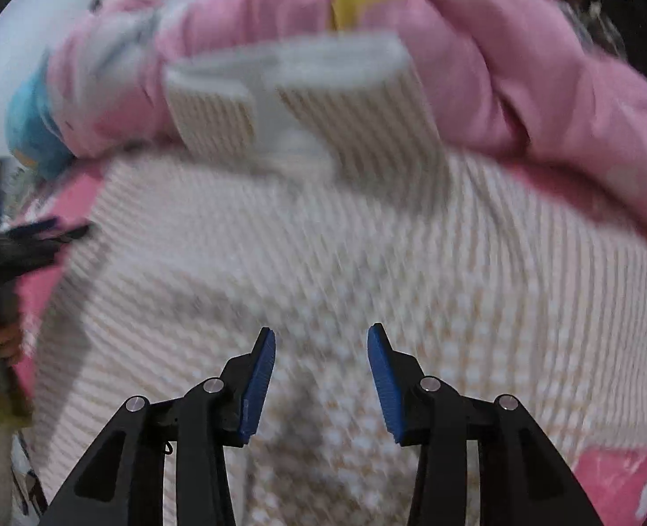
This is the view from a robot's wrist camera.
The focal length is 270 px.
pixel column 391, row 183 range from camera = 20.2 centimetres.
pixel column 331, row 319 distance from lens = 15.8 centimetres.
distance camera to pixel column 359, row 457 = 11.3 centimetres.
